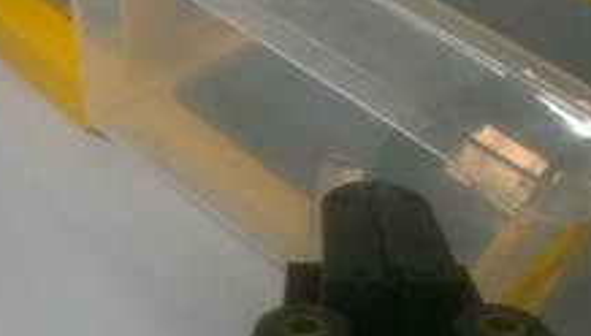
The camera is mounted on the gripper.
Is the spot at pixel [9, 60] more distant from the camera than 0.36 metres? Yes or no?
No

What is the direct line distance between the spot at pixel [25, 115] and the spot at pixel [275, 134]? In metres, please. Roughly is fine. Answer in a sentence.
The Euclidean distance from the spot at pixel [25, 115] to the spot at pixel [275, 134] measures 0.09 metres.

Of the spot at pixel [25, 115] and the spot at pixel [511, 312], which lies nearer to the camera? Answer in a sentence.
Of the spot at pixel [25, 115] and the spot at pixel [511, 312], the camera is closer to the spot at pixel [511, 312].

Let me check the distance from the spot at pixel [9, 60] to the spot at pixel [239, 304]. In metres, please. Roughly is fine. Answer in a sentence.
The straight-line distance between the spot at pixel [9, 60] and the spot at pixel [239, 304] is 0.12 metres.

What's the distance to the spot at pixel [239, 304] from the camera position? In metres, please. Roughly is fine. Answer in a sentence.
From the viewpoint of this photo, the spot at pixel [239, 304] is 0.16 metres away.

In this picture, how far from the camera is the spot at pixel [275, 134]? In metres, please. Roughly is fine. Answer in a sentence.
The estimated depth of the spot at pixel [275, 134] from the camera is 0.15 metres.

